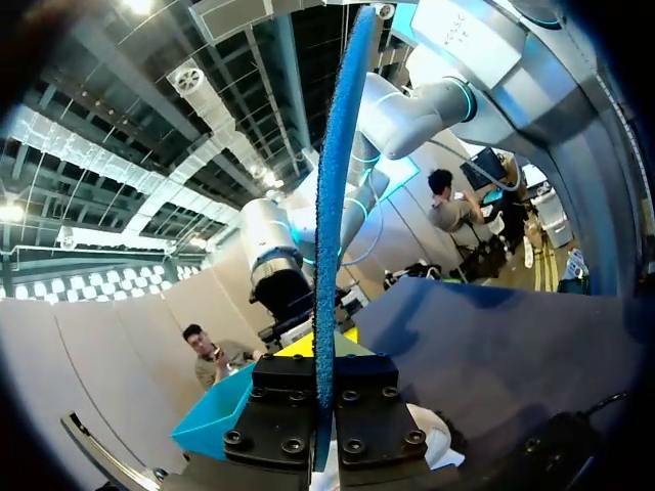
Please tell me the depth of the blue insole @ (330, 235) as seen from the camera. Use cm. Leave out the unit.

6.7

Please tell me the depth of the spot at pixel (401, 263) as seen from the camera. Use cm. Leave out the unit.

215.6

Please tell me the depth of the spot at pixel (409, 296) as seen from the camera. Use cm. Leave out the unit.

76.8

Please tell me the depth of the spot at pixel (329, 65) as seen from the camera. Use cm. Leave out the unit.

407.5

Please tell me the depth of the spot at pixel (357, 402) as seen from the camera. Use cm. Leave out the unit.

6.2

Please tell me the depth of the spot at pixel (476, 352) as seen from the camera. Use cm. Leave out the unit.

29.0

